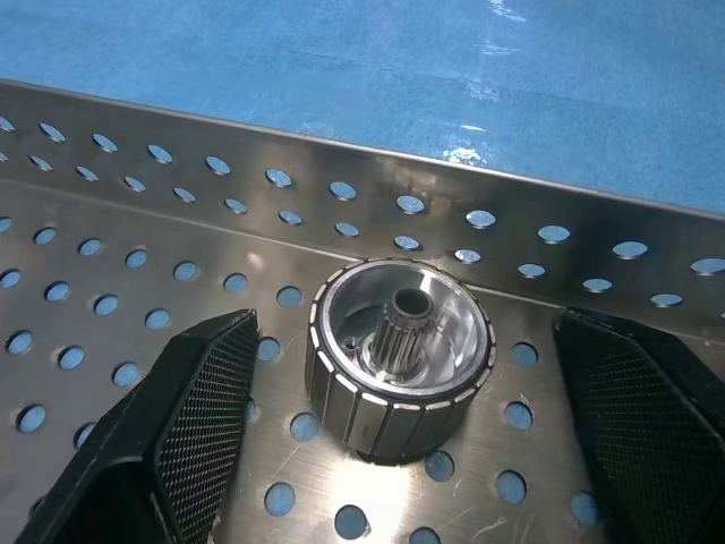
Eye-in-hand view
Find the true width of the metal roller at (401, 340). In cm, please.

Around 3.3 centimeters, I'd say.

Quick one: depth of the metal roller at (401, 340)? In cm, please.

Estimated at 8.1 centimeters.

